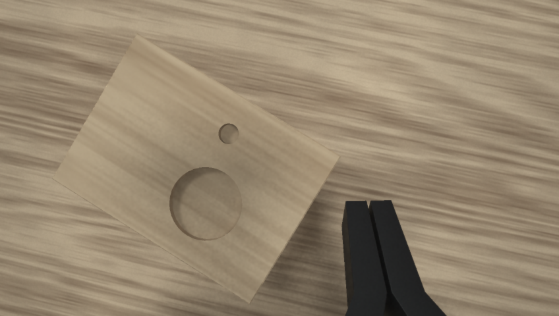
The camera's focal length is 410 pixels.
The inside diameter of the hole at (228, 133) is 8 millimetres.
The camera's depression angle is 86 deg.
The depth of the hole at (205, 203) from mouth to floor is 4 millimetres.
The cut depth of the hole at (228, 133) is 4 millimetres.
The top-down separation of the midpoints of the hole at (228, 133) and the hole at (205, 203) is 29 millimetres.
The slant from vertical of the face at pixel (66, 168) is 90 deg.
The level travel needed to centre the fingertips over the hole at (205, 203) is 58 millimetres.
